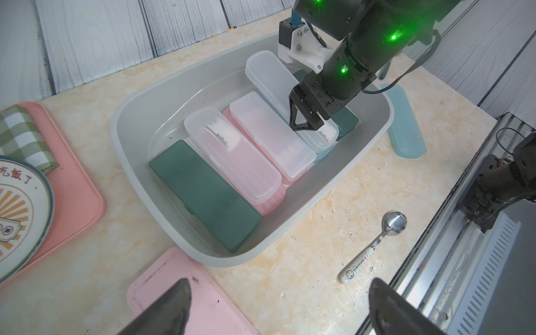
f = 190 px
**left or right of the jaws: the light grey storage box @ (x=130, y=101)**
left

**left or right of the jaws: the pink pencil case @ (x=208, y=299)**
left

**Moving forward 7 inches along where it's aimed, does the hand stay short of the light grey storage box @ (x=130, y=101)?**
yes

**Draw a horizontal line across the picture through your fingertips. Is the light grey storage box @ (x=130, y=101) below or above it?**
above

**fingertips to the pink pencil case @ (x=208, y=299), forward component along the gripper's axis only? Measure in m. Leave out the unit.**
0.097

